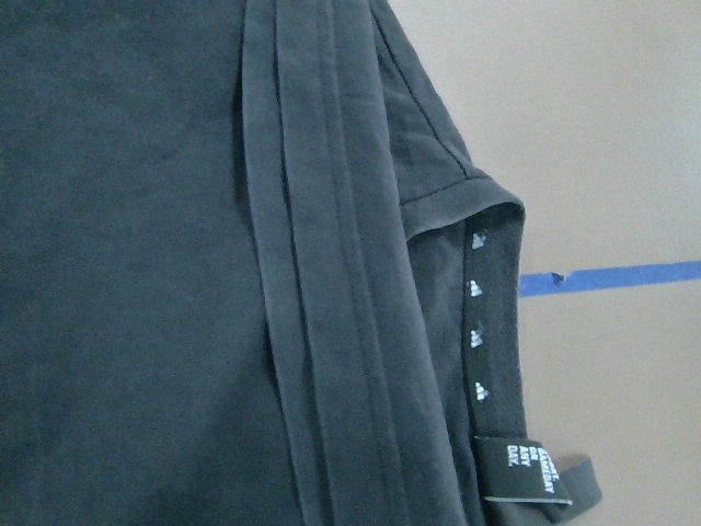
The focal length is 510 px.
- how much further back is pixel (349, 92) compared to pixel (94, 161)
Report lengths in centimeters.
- 2.6cm
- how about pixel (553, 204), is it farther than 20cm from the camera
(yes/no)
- yes
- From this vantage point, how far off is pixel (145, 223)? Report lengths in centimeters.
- 16.1cm
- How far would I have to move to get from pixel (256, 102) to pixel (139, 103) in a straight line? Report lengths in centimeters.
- 3.9cm
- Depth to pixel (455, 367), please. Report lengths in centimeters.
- 19.0cm
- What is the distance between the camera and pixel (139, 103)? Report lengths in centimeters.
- 17.0cm
